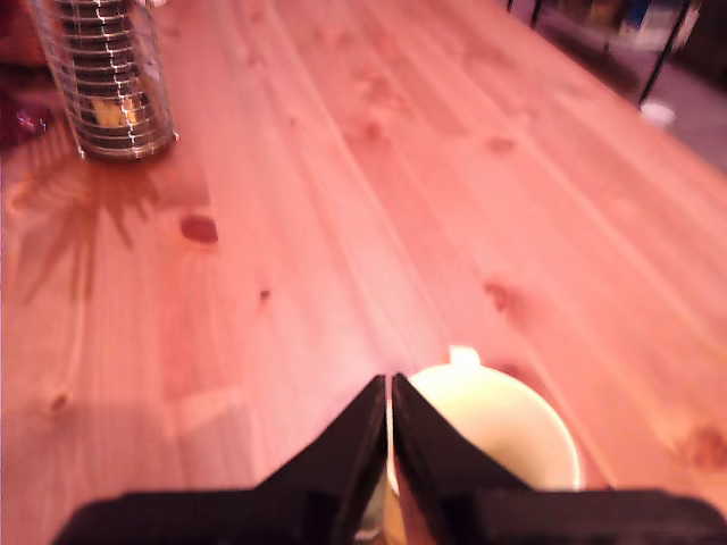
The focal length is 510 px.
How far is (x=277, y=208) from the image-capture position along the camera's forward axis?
441mm

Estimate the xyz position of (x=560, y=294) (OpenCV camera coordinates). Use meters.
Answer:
(0.148, 0.013, 0.392)

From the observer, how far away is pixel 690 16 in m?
1.98

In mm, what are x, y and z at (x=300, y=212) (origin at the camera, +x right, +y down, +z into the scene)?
(-57, -55, 439)

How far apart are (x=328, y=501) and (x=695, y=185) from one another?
0.57 metres

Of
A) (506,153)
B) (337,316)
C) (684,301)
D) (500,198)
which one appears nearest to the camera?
(337,316)

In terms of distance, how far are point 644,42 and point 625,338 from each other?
214.9 centimetres

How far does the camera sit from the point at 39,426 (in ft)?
0.95

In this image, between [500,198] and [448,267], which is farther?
[500,198]

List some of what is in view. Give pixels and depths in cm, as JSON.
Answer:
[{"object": "cup", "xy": [500, 437], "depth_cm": 25.7}]

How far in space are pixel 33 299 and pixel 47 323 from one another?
27 mm

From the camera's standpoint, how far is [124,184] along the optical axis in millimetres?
448

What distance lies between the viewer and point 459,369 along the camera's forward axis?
24.1 cm

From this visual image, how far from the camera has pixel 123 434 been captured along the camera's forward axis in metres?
0.29

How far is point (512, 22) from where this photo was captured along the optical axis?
0.79 metres

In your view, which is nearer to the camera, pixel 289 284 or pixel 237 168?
pixel 289 284

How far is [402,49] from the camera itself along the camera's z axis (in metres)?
0.69

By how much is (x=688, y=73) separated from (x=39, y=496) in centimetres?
284.6
